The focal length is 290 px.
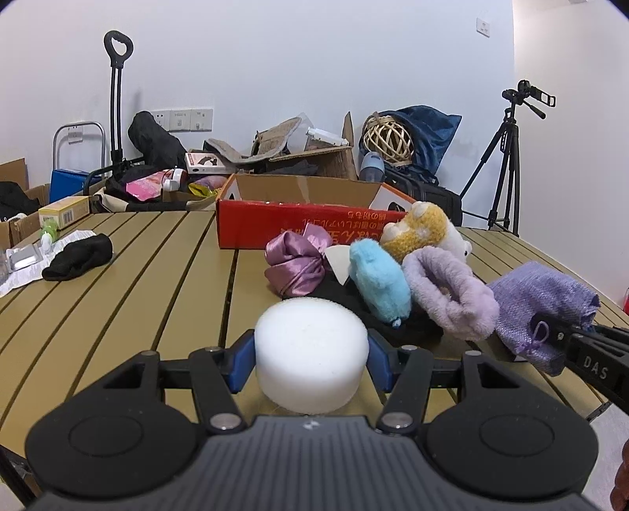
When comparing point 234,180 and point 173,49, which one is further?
point 173,49

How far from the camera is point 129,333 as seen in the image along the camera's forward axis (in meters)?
0.225

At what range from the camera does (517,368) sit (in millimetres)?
222

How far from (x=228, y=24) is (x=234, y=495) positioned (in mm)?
1281

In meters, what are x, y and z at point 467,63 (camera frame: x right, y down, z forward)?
(0.724, -0.937, 0.994)

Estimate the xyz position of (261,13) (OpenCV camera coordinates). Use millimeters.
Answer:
(-200, -974, 820)

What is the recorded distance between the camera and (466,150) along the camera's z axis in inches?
46.90

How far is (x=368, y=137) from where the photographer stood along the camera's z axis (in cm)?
100.5

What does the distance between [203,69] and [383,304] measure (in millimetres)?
1122

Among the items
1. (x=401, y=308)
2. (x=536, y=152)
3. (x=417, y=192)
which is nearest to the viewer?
(x=401, y=308)

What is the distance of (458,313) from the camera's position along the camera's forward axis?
0.202 meters

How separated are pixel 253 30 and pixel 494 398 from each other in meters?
1.253

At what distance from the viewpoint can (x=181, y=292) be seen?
0.300 m

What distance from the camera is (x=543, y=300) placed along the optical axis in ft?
0.578

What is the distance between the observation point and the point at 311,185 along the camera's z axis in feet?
2.020

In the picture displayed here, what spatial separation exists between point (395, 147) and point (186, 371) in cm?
106.5

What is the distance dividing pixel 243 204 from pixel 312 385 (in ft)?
1.020

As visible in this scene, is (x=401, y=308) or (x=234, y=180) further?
(x=234, y=180)

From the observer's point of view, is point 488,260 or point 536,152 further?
point 536,152

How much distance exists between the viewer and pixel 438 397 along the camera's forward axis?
19.7cm

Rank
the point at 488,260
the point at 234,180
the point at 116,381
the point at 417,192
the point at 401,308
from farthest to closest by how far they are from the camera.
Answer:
the point at 417,192
the point at 234,180
the point at 488,260
the point at 401,308
the point at 116,381

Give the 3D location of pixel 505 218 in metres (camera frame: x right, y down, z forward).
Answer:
(0.890, -0.208, 1.131)

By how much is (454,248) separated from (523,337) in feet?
0.675
